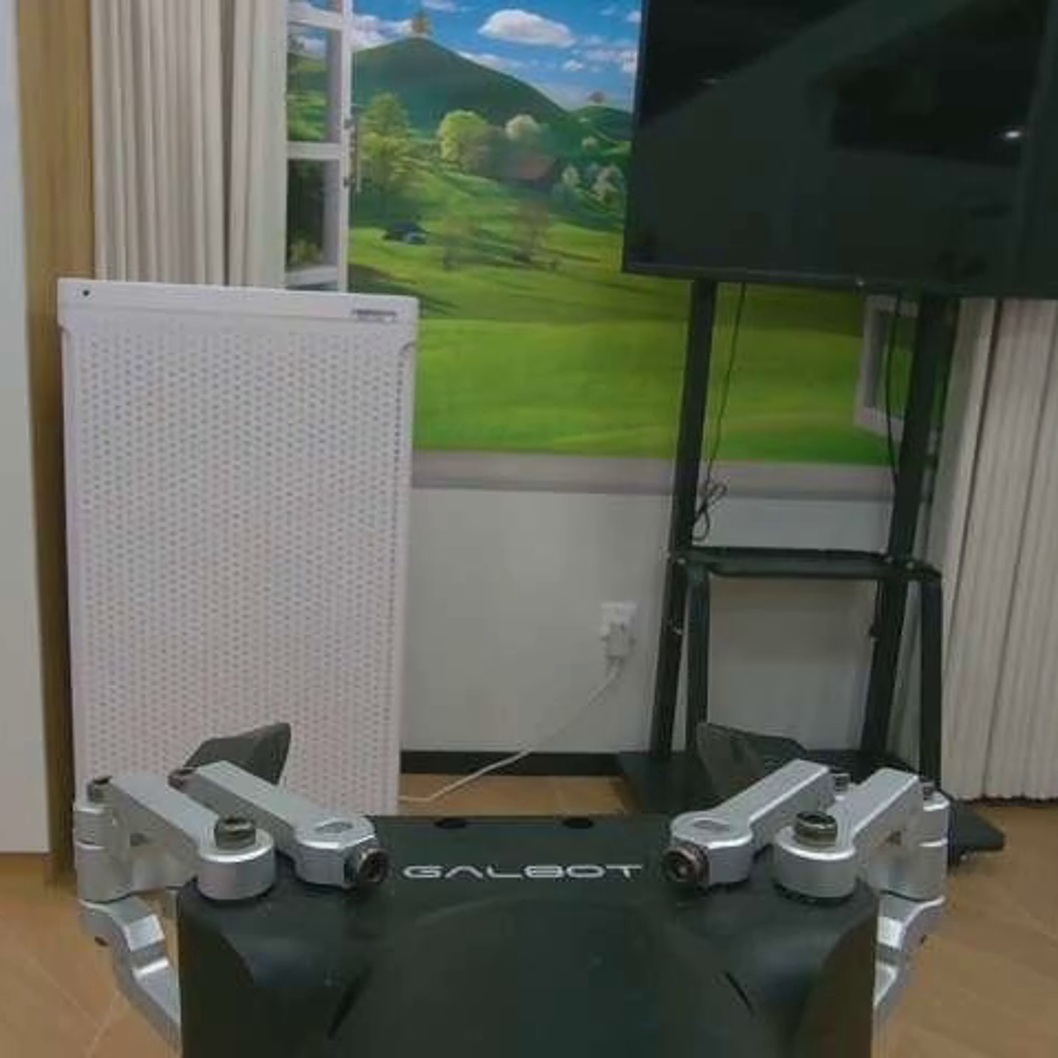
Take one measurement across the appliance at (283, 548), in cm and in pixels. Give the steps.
Real span ≈ 53.7 cm
Edge pixels: (69, 541), (406, 552)
Apparent span = √((406 − 69)² + (552 − 541)²) = 337 px
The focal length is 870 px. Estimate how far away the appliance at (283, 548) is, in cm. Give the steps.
Depth = focal length × real span ÷ apparent span = 870 × 53.7 ÷ 337 = 138.6 cm
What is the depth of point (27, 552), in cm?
140.0
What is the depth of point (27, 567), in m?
1.405
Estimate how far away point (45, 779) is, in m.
1.475
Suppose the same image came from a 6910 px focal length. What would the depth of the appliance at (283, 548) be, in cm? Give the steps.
Depth = focal length × real span ÷ apparent span = 6910 × 53.7 ÷ 337 = 1101.1 cm
